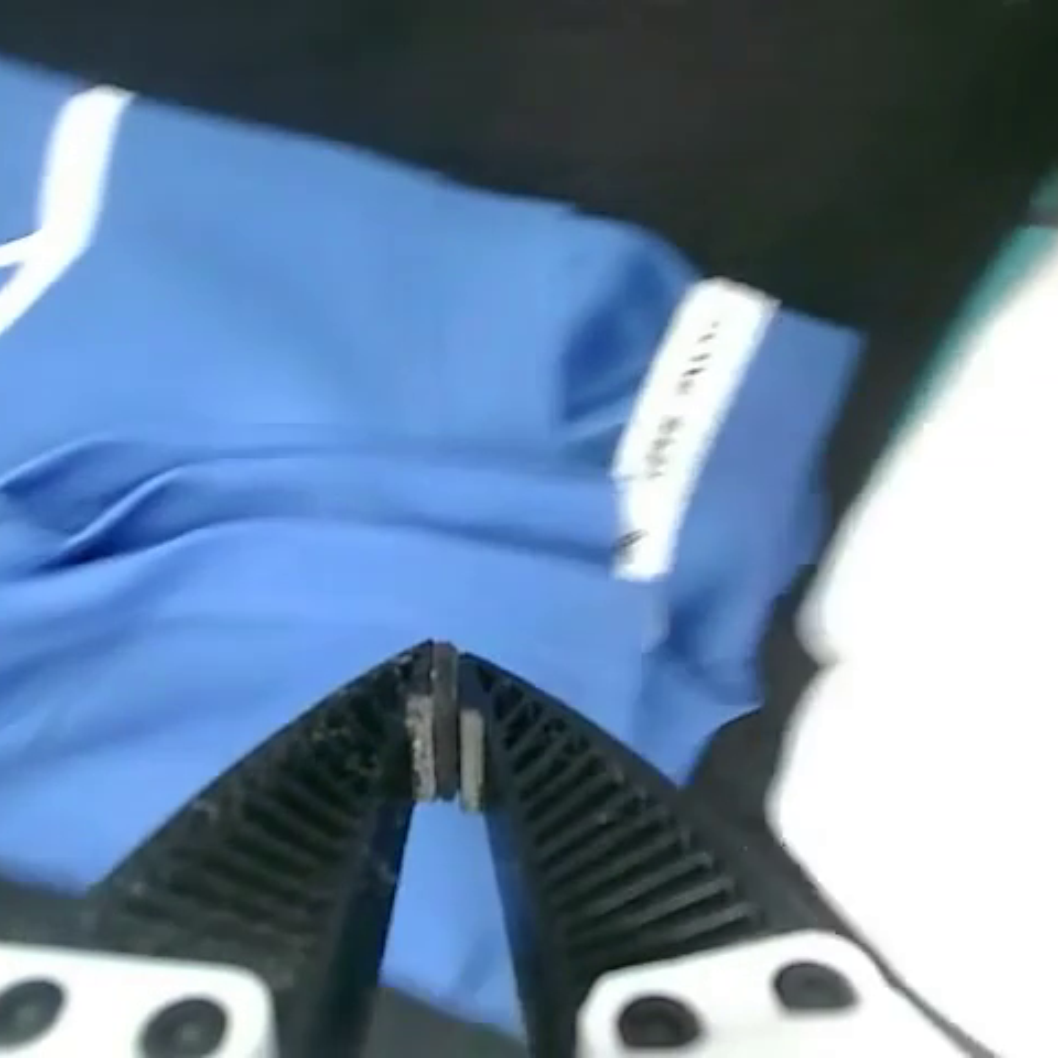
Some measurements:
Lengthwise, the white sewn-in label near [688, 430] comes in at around 2.0 inches.
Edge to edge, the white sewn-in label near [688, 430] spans 0.6 inches.
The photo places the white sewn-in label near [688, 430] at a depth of 6.4 inches.
